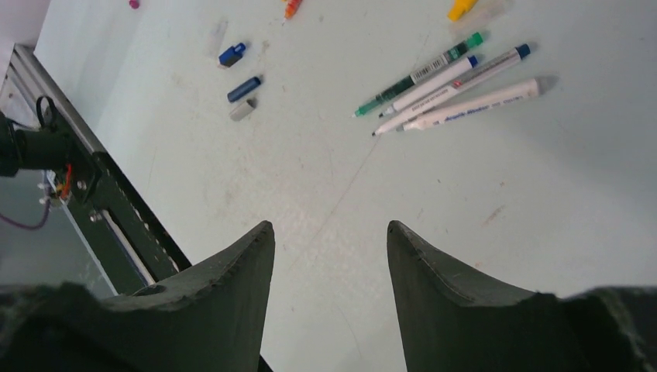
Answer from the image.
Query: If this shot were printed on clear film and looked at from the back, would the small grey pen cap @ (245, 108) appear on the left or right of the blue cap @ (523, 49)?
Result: Right.
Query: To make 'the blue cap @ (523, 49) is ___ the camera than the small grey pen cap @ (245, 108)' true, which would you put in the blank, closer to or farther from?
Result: Closer to.
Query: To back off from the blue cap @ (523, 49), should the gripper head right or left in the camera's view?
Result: Left.
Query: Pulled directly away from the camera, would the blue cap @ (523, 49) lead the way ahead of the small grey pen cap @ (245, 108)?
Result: No.
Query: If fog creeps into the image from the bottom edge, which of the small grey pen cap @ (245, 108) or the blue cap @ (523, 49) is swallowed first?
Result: The small grey pen cap.
